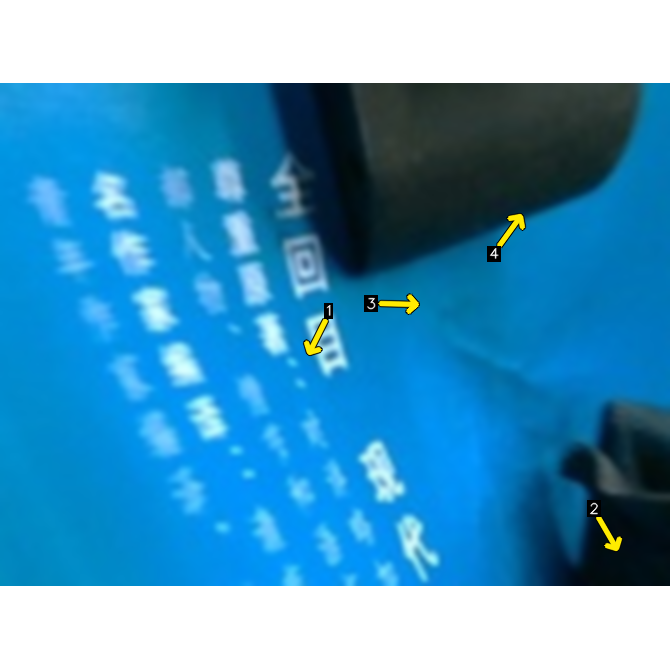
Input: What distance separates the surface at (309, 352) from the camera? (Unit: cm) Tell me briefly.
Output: Estimated at 7.0 cm.
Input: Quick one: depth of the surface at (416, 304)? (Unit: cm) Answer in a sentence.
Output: It's 8.3 cm away.
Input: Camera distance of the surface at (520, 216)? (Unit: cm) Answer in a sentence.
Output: It's roughly 8.2 cm from the lens.
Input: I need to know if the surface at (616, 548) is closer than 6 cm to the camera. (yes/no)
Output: no
